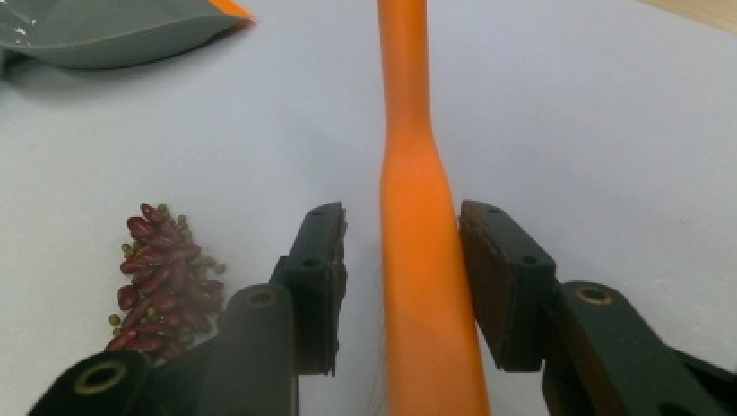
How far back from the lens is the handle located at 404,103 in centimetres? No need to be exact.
10 centimeters
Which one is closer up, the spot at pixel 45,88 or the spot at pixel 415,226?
the spot at pixel 415,226
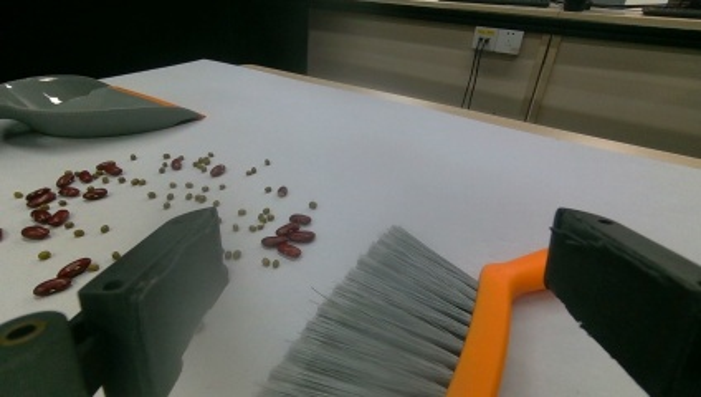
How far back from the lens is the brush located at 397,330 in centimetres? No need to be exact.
16 centimeters
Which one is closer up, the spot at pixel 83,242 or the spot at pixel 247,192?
the spot at pixel 83,242
